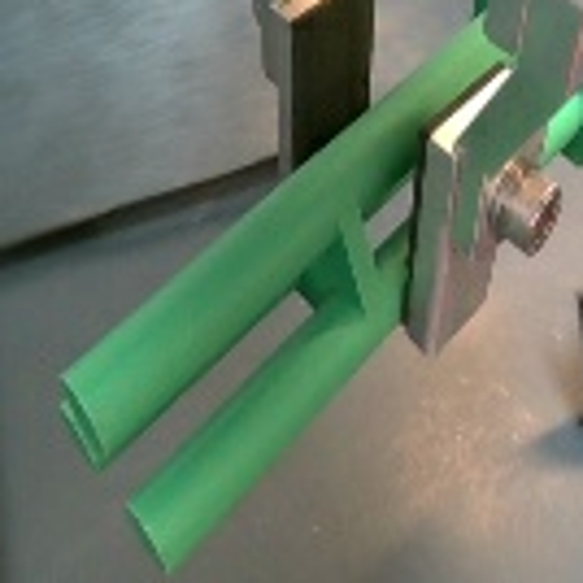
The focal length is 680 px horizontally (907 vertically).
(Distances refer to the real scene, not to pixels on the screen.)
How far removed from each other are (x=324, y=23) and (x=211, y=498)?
0.076m

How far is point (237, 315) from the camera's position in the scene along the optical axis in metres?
0.119

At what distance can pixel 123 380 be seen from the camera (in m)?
0.106

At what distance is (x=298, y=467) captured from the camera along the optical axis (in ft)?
0.785

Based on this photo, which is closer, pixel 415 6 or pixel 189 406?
pixel 189 406

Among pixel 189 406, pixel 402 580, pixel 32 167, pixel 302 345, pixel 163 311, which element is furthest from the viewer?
pixel 32 167

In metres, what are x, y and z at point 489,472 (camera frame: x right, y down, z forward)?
(0.071, 0.049, 0.237)

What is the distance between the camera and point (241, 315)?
12.0 centimetres

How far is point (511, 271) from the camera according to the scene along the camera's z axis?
11.28 inches

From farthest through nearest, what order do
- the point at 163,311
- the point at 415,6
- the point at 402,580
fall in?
the point at 415,6, the point at 402,580, the point at 163,311

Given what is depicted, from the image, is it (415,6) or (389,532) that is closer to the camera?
(389,532)

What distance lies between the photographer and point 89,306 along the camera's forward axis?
0.279 metres

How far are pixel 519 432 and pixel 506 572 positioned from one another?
4.4 cm

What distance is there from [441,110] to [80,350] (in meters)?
0.173

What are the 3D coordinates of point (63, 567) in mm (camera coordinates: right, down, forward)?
(-74, 68, 221)

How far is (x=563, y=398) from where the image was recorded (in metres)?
0.253

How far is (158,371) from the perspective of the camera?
0.109m

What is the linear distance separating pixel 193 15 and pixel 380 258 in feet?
0.614

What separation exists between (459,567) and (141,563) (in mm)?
105

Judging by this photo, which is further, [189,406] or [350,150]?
[189,406]

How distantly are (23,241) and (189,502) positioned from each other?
199 millimetres

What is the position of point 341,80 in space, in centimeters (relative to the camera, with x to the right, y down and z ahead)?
(1.1, -3.5, 15.5)

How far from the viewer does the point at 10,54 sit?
0.932 feet
